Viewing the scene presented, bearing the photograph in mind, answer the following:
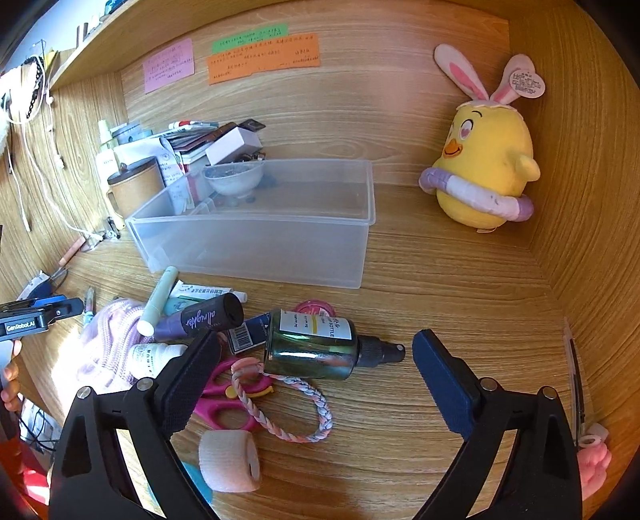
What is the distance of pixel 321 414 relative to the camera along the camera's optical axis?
0.13 m

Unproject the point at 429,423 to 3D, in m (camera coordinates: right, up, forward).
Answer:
(0.073, -0.101, 0.123)

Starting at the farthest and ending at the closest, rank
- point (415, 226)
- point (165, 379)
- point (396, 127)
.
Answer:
1. point (396, 127)
2. point (415, 226)
3. point (165, 379)

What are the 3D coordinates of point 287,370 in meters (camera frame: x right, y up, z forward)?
(-0.017, -0.061, 0.136)

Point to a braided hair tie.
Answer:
(304, 416)

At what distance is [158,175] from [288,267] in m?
0.28

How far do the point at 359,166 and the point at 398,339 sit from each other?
21.4 cm

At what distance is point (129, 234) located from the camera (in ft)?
1.15

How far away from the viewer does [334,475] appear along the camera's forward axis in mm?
105

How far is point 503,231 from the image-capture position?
281mm

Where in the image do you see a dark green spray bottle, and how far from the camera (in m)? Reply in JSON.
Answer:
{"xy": [316, 346], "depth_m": 0.134}

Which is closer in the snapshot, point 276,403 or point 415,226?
point 276,403

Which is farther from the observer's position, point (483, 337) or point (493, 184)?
point (493, 184)

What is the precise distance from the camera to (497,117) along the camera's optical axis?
186mm

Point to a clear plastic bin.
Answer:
(260,236)

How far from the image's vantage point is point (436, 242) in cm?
27.0

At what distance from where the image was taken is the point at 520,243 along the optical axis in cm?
25.7

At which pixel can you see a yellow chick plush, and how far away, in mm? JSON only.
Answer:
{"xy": [486, 160], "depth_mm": 206}

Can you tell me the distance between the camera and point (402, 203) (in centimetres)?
35.0

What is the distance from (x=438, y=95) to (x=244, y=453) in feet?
1.52

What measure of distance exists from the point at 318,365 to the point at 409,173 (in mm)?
366
